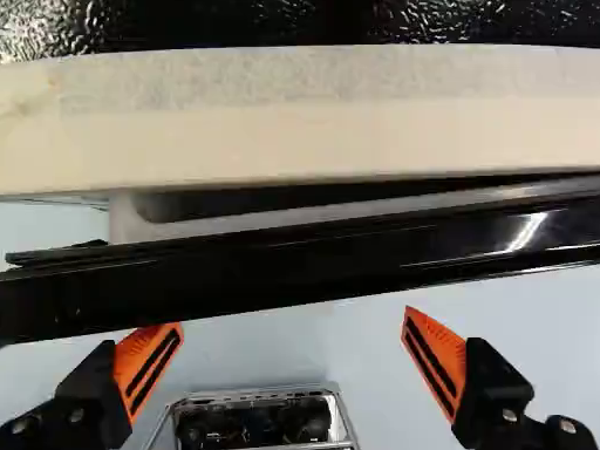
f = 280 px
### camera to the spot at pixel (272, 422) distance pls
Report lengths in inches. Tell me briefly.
Roughly 32.5 inches from the viewpoint.

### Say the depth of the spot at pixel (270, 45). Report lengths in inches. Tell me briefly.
Approximately 4.6 inches.

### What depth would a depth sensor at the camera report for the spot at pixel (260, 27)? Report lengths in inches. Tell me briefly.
4.6 inches, roughly.

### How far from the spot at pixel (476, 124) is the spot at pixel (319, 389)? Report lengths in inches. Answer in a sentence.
The distance is about 38.3 inches.

